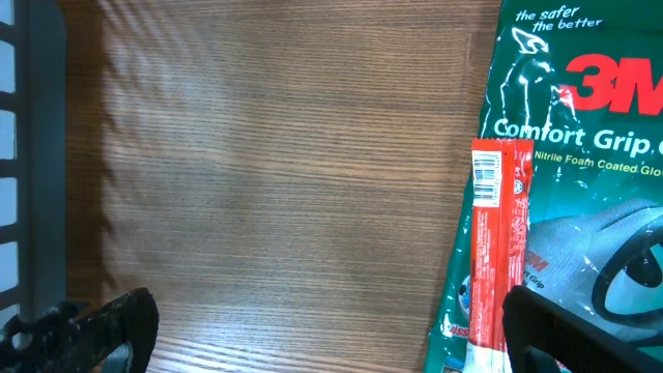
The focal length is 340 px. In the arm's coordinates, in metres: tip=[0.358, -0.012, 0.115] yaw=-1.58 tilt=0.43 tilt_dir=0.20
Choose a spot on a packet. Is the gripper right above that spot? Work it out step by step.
Packet: at (574, 89)
Going straight down, the gripper lands at: (349, 232)
Gap right in the picture ≈ 0.123 m
Gap up in the picture ≈ 0.085 m
Picture right, in the arm's axes = (cos(yaw), sin(yaw)) = (cos(-1.58), sin(-1.58)) = (-0.009, -1.000)
Picture up, in the arm's axes = (-sin(yaw), cos(yaw)) = (1.000, -0.009)
Move = gap right · picture right + gap up · picture up = 0.123 · (-0.009, -1.000) + 0.085 · (1.000, -0.009) = (0.084, -0.124) m
Goal = tip + move = (0.358, -0.012) + (0.084, -0.124) = (0.442, -0.136) m
Distance to move = √(0.084² + (-0.124)²) = 0.150 m
Lined up (within 0.02 m)? 0.150 ≥ 0.02, so no
